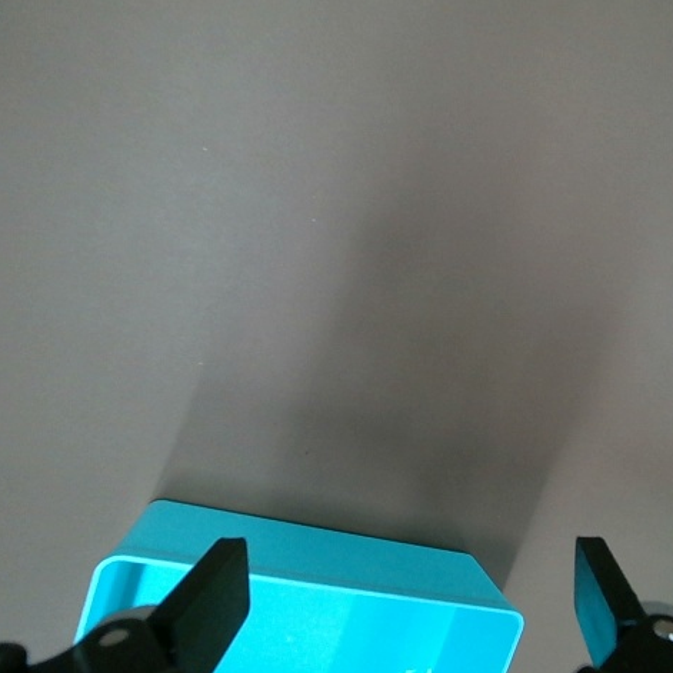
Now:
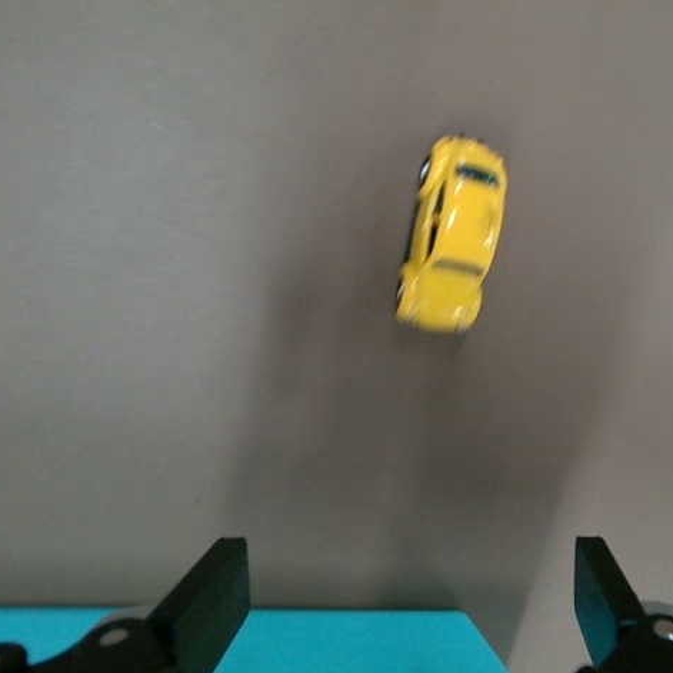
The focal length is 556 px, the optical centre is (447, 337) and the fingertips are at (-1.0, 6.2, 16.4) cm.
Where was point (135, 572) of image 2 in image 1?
[266, 494]
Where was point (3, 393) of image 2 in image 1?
[206, 373]
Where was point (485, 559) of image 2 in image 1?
[488, 518]
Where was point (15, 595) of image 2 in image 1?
[195, 500]
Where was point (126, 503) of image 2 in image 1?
[266, 448]
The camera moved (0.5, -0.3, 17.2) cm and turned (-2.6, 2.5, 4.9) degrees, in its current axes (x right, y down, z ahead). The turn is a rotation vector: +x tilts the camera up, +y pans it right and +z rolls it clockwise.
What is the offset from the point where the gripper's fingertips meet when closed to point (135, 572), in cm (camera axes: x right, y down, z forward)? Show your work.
Same point in image 1: (266, 494)
Lens distortion: small
Corrected for the turn = (266, 494) rotated by (2.6, -2.5, -4.9) degrees = (254, 485)
Shift in x = 254 - 135 = 119 px
Pixels from centre = 254 - 447 = -193 px
Depth = (focal length * move right - pixels from centre * move ahead) / shift = (556 * 0.5 - (-193) * 17.2) / 119 = (278 - (-3319.6)) / 119 = 3597.6 / 119 = 30.2 cm
Right of the camera ~ -17.1 cm
Down from the camera ~ 13.0 cm
Offset = (right, down, depth) - fingertips = (-17.1, 13.0, 30.2) - (-1.0, 6.2, 16.4) = (-16.1, 6.8, 13.8) cm
Between the fingers? no
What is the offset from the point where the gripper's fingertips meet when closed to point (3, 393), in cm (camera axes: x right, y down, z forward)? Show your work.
Same point in image 1: (206, 373)
Lens distortion: small
Corrected for the turn = (206, 373) rotated by (2.6, -2.5, -4.9) degrees = (180, 370)
Shift in x = 180 - 3 = 177 px
Pixels from centre = 180 - 447 = -267 px
Depth = (focal length * move right - pixels from centre * move ahead) / shift = (556 * 0.5 - (-267) * 17.2) / 177 = (278 - (-4592.4)) / 177 = 4870.4 / 177 = 27.5 cm
Right of the camera ~ -22.2 cm
Down from the camera ~ 2.8 cm
Offset = (right, down, depth) - fingertips = (-22.2, 2.8, 27.5) - (-1.0, 6.2, 16.4) = (-21.2, -3.4, 11.1) cm
Between the fingers? no
